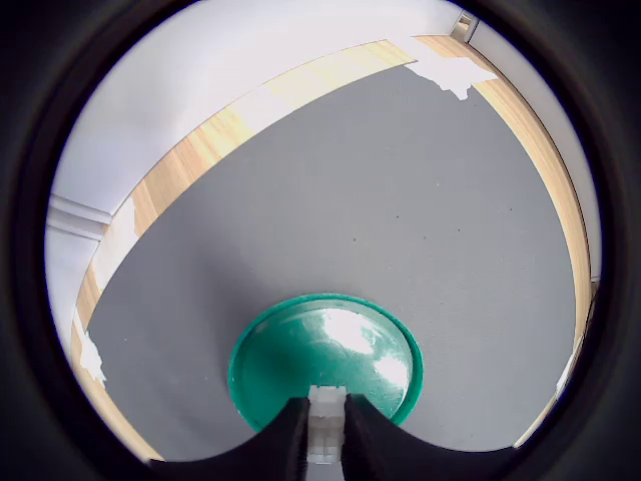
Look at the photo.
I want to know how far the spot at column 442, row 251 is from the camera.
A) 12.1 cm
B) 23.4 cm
A
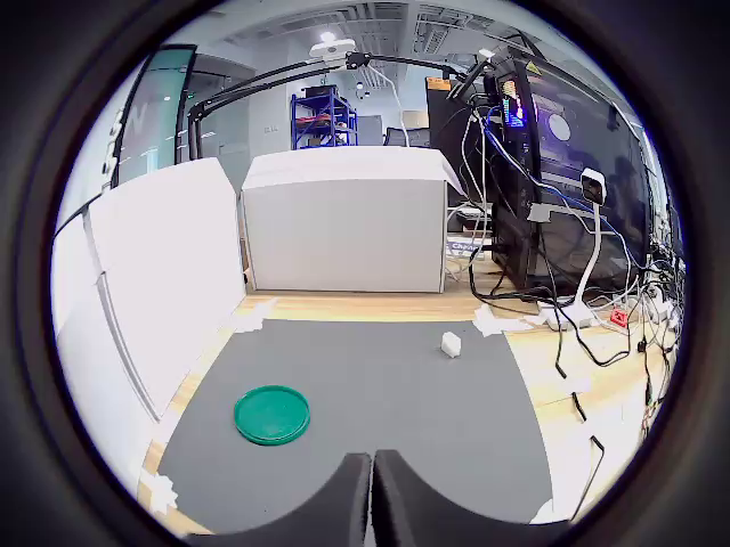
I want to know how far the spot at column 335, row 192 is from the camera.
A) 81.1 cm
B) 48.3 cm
B
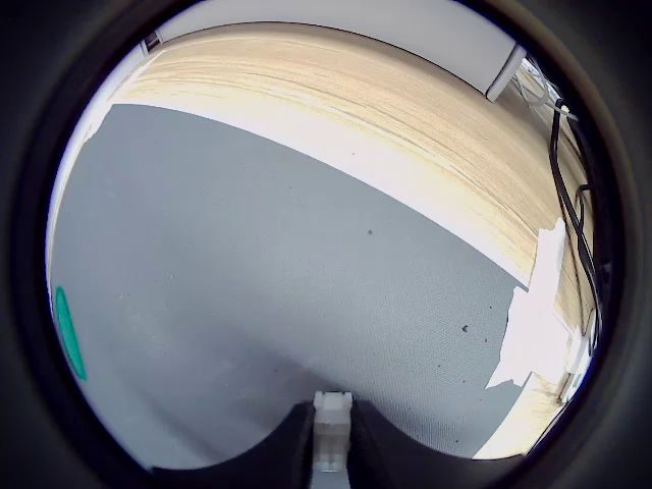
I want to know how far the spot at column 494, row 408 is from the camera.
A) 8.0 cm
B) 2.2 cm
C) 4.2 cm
A
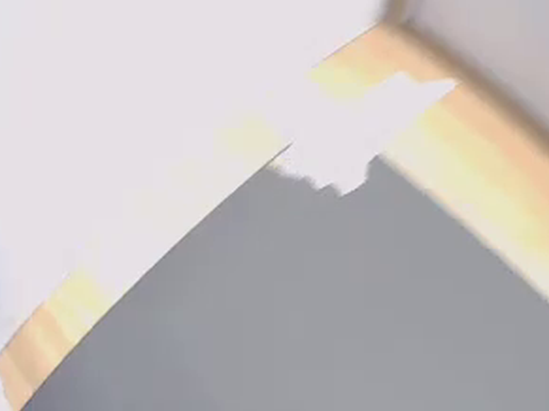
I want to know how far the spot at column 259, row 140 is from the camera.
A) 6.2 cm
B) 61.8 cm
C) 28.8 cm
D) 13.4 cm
C
